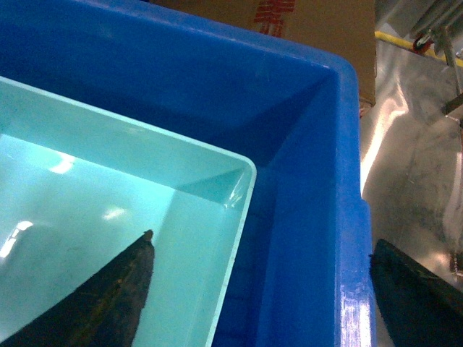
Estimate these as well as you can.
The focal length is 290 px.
Tell me how to nudge the arm so it's aiming right at the blue box at (272, 100). Reply in plain English.
The lateral and vertical move bringing the gripper in line with the blue box at (272, 100) is 20 mm to the right and 6 mm up.
Give me the depth of the blue box at (272, 100). Reply in plain English.
Looking through the camera, the blue box at (272, 100) is about 245 mm away.
